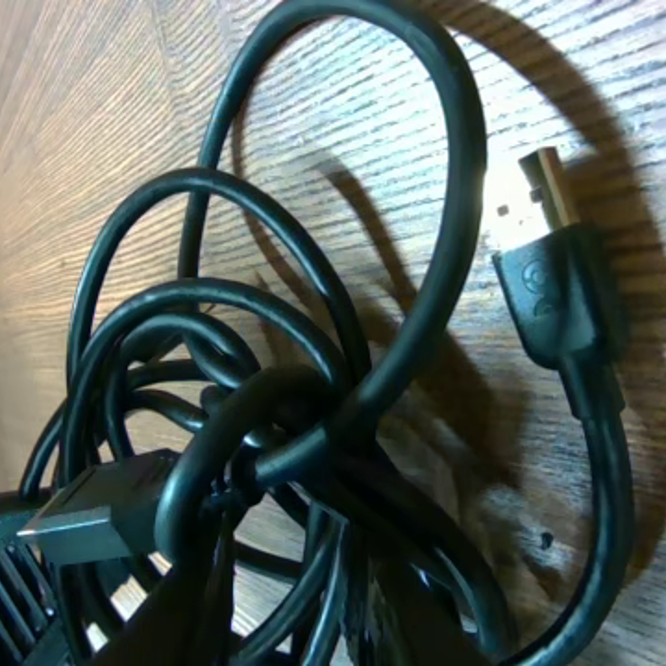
Quick one: gripper-relative move to the metal USB plug located at (544,191), all three components?
A. right 1.4 in, up 2.1 in and forward 0.6 in
B. left 1.4 in, down 2.1 in and forward 0.6 in
C. left 1.4 in, up 2.1 in and forward 0.6 in
D. right 1.4 in, down 2.1 in and forward 0.6 in
A
